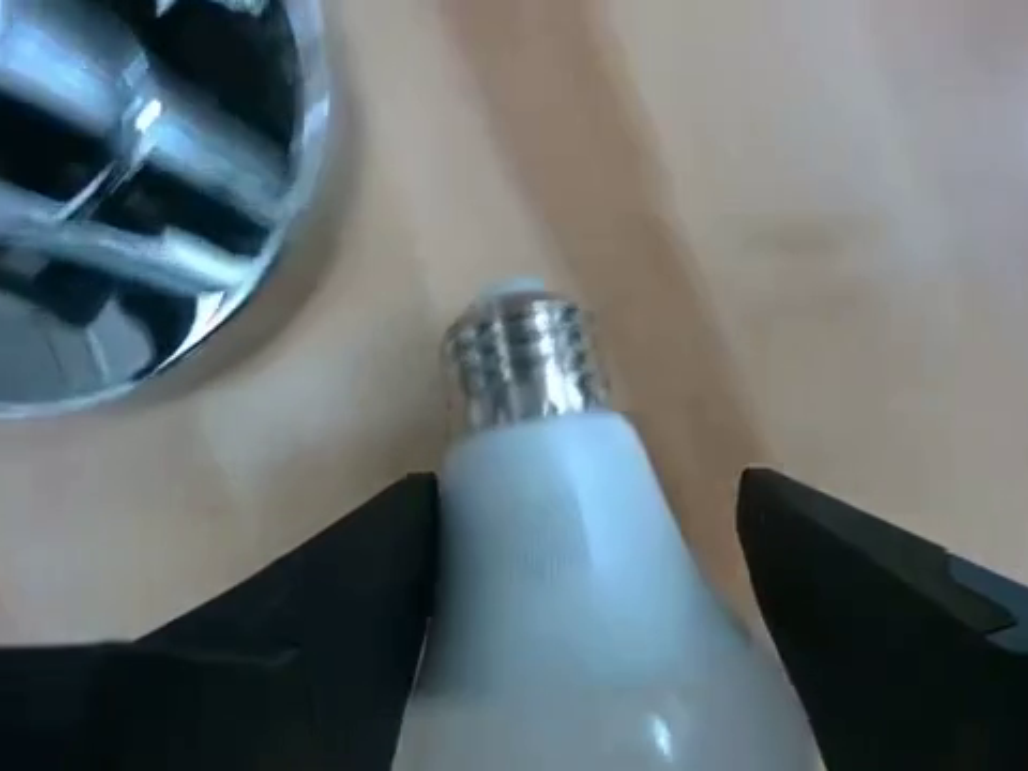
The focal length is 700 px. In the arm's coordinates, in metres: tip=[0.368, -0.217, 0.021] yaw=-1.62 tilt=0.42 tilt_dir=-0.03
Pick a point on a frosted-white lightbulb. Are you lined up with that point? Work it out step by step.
Frosted-white lightbulb: pixel (545, 560)
Where the gripper would land: (608, 501)
Gap right in the picture ≈ -0.010 m
Gap up in the picture ≈ -0.005 m
Picture right, in the arm's axes = (cos(yaw), sin(yaw)) = (cos(-1.62), sin(-1.62)) = (-0.049, -0.999)
Picture up, in the arm's axes = (-sin(yaw), cos(yaw)) = (0.999, -0.049)
Move = gap right × picture right + gap up × picture up = -0.010 × (-0.049, -0.999) + (-0.005) × (0.999, -0.049) = (-0.005, 0.010) m
New position = tip + move = (0.368, -0.217) + (-0.005, 0.010) = (0.363, -0.207) m
Length of the move = √((-0.005)² + 0.010²) = 0.011 m
Lined up (within 0.02 m)? 0.011 < 0.02, so yes
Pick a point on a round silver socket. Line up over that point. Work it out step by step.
Round silver socket: pixel (95, 193)
Where the gripper would land: (608, 501)
Gap right in the picture ≈ -0.084 m
Gap up in the picture ≈ 0.049 m
Picture right, in the arm's axes = (cos(yaw), sin(yaw)) = (cos(-1.62), sin(-1.62)) = (-0.049, -0.999)
Picture up, in the arm's axes = (-sin(yaw), cos(yaw)) = (0.999, -0.049)
Move = gap right × picture right + gap up × picture up = -0.084 × (-0.049, -0.999) + 0.049 × (0.999, -0.049) = (0.053, 0.082) m
New position = tip + move = (0.368, -0.217) + (0.053, 0.082) = (0.421, -0.135) m
Length of the move = √(0.053² + 0.082²) = 0.098 m
Already lined up (within 0.02 m)? 0.098 ≥ 0.02, so no
